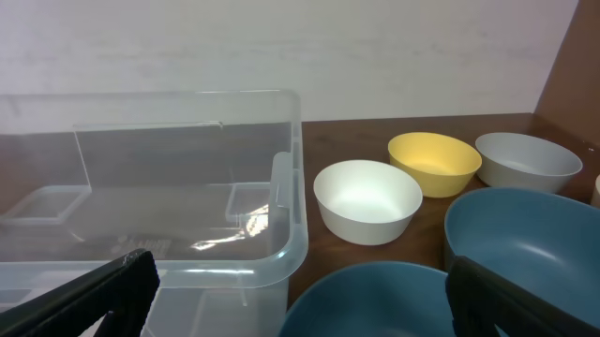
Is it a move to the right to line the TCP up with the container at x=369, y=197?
Yes.

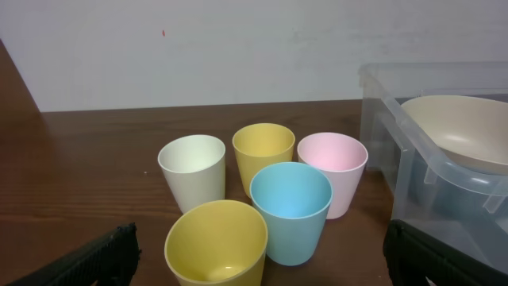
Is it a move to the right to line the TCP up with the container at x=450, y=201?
Yes.

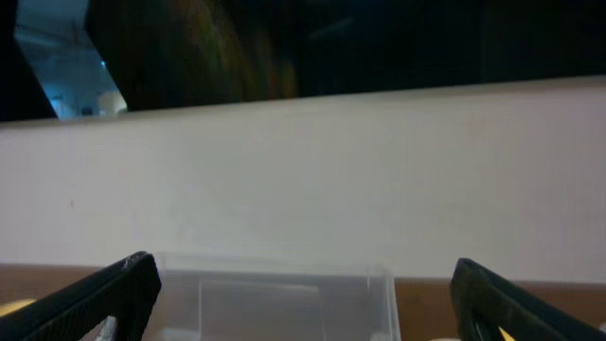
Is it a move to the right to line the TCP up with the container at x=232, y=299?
No.

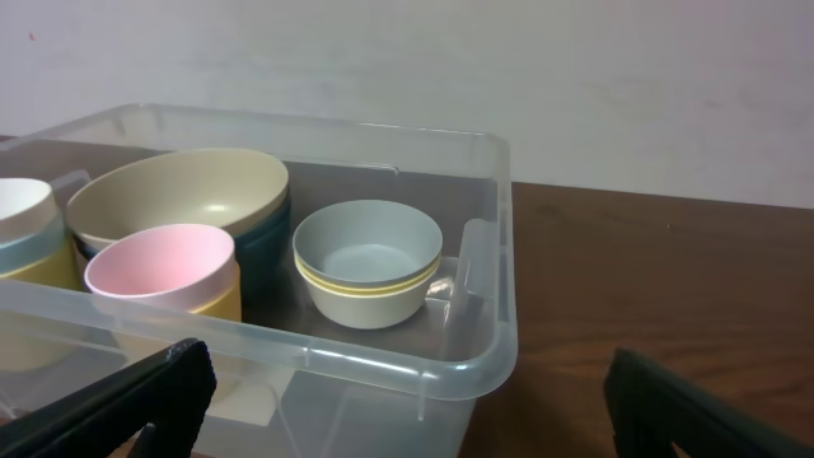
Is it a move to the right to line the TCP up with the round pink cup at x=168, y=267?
No.

